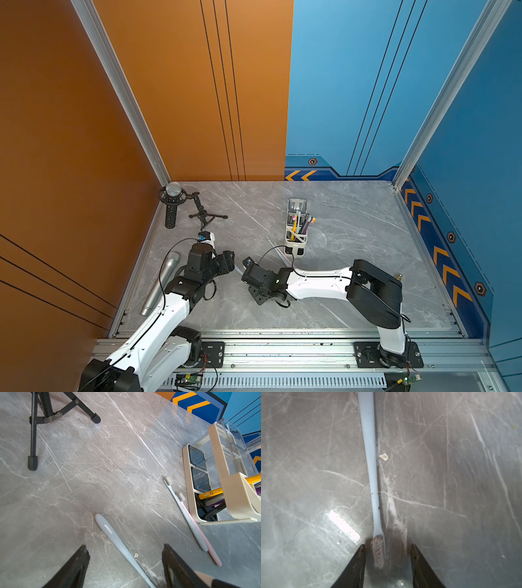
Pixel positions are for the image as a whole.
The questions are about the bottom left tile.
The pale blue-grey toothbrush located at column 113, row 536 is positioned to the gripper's left.
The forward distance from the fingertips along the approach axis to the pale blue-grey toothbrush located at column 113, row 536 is 0.074 m.
